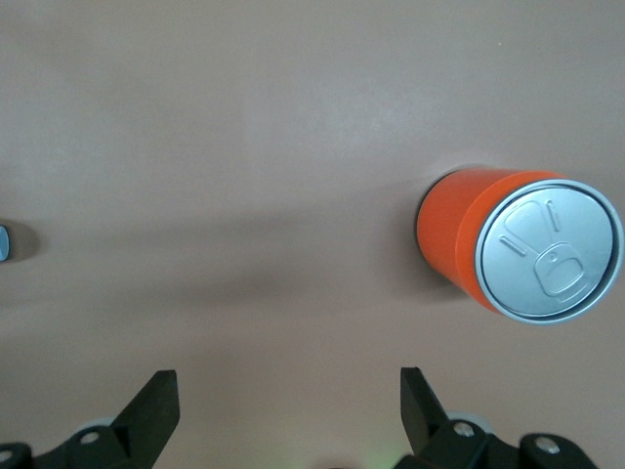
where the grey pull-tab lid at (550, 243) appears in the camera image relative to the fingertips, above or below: Above
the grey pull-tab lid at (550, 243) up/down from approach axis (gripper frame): Up by 2.3 cm
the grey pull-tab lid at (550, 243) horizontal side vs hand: Right
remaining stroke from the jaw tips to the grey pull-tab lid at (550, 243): 24.7 cm
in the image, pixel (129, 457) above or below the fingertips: Below
